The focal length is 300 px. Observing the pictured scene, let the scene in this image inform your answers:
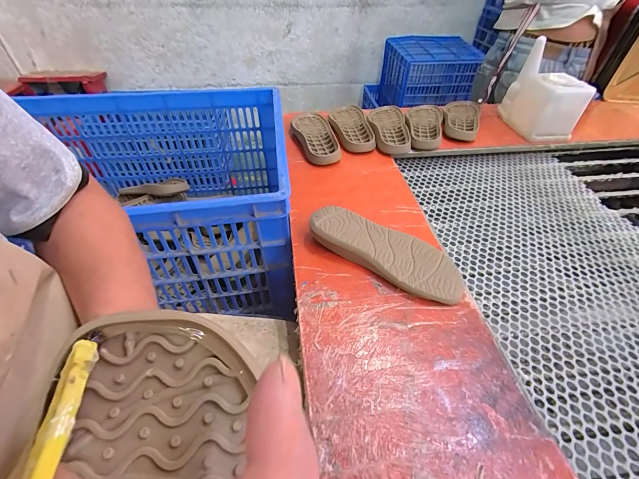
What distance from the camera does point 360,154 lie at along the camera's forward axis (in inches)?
26.43

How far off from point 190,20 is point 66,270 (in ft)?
6.079

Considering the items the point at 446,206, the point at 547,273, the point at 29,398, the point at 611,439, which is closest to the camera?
the point at 29,398

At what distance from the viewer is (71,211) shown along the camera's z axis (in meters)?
0.281

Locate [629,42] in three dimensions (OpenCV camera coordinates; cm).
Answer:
(90.0, -57.5, 88.1)

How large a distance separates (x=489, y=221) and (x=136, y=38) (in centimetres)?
197.3

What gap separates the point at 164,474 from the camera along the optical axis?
122 mm

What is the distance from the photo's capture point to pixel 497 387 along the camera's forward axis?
0.330 meters

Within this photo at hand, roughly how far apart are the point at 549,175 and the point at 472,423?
0.649m

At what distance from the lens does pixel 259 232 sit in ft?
1.577

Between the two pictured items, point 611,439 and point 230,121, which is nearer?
point 611,439

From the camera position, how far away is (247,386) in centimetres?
14.0

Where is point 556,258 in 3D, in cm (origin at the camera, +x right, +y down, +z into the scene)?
(41.0, 3.3, 52.5)

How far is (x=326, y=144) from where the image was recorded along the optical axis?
67.1 centimetres

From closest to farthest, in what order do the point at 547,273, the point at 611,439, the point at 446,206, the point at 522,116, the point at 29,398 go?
the point at 29,398
the point at 611,439
the point at 547,273
the point at 446,206
the point at 522,116

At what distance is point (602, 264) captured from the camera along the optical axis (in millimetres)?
521

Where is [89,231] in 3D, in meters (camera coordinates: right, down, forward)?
(-0.205, -0.008, 0.271)

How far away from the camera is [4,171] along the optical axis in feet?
0.765

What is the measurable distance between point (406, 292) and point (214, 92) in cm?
64.7

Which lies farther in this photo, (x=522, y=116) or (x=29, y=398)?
(x=522, y=116)

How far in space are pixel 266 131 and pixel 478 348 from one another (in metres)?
0.690

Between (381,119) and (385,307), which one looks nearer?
(385,307)

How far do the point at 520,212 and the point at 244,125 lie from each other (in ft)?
2.202
